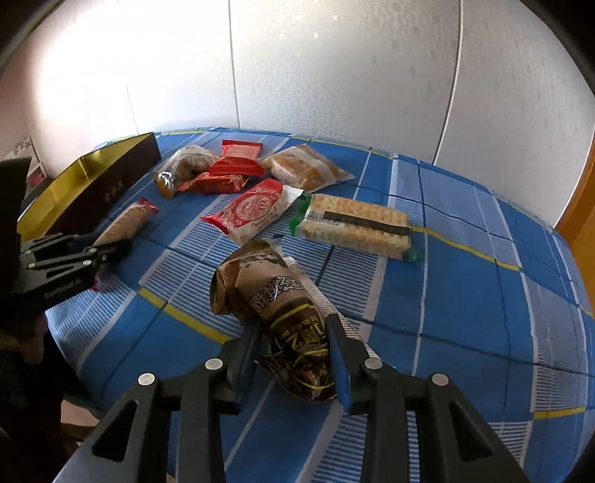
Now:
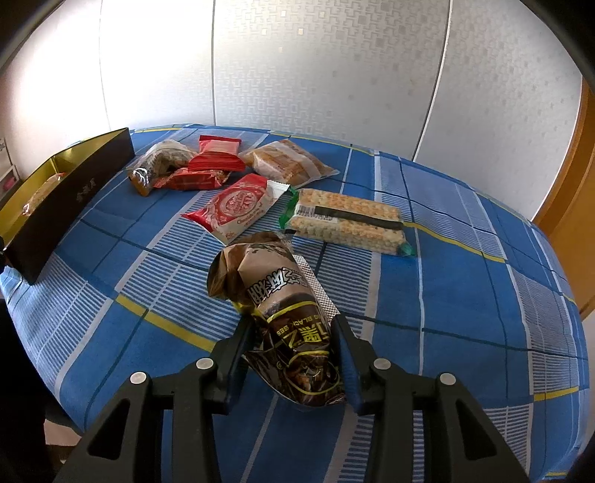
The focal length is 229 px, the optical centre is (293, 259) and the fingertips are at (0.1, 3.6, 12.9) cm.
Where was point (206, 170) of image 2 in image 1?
[227, 175]
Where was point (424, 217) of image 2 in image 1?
[436, 222]
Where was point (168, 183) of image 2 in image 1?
[191, 187]
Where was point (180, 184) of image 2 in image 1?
[202, 188]
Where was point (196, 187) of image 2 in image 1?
[217, 191]
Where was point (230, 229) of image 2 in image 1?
[244, 231]
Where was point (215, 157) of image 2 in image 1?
[235, 162]
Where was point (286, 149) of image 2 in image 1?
[302, 154]
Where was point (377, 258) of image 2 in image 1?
[382, 262]
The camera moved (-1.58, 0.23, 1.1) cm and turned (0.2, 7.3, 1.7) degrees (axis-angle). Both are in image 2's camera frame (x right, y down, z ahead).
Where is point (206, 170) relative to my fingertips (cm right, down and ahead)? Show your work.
Match in image 1: (227, 175)
Lens distortion: too large to triangulate
Depth ~ 21.0 cm
Right of the camera ~ -8.8 cm
Down from the camera ~ -9.1 cm
From the fingertips = (right, down, depth) - fingertips = (-8.8, -9.1, 21.0) - (0.1, 3.6, 12.9) = (-8.9, -12.7, 8.1) cm
Between the fingers? no
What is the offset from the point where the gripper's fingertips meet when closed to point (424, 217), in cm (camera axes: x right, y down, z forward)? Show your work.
Match in image 1: (436, 222)
Lens distortion: too large to triangulate
Depth ~ 20.7 cm
Right of the camera ~ 13.6 cm
Down from the camera ~ -4.4 cm
From the fingertips = (right, down, depth) - fingertips = (13.6, -4.4, 20.7) - (0.1, 3.6, 12.9) = (13.5, -8.0, 7.8) cm
Between the fingers? no
